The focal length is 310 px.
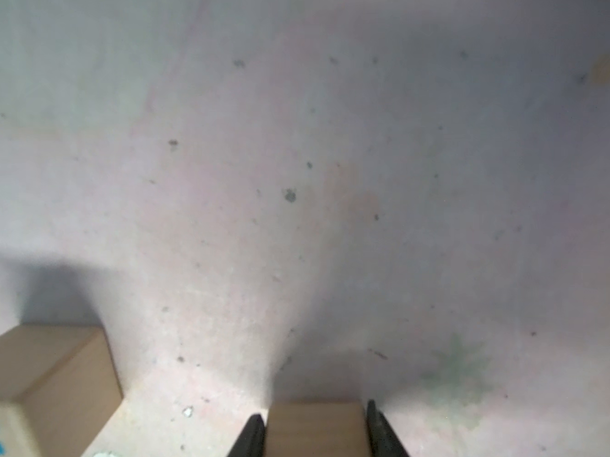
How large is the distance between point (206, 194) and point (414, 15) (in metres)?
0.06

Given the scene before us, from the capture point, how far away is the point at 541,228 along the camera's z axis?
76 mm

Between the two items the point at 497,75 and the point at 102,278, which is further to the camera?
the point at 102,278

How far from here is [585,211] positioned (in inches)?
2.93

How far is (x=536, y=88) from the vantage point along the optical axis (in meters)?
0.07

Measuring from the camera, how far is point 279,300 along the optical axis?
0.09 m

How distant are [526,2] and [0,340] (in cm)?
15.3

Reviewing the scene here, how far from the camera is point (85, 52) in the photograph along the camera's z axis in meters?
0.07

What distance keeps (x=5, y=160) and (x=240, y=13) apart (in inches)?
2.78

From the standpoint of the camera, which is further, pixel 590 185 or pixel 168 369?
pixel 168 369

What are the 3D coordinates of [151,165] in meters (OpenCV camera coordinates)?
(-0.039, -0.015, 0.079)

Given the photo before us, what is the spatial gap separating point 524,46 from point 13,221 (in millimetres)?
133

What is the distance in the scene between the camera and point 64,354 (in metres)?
0.08

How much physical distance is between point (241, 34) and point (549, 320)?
10.4 cm

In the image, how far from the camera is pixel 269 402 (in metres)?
0.10

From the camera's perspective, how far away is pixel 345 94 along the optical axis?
0.235 feet

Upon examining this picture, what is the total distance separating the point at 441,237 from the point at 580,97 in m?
0.04

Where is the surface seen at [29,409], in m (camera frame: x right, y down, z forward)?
(-0.066, 0.041, 0.073)

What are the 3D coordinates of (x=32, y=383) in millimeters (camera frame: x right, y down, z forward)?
(-67, 36, 74)

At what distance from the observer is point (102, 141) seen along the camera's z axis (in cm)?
7.8

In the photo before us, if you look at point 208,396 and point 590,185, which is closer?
point 590,185
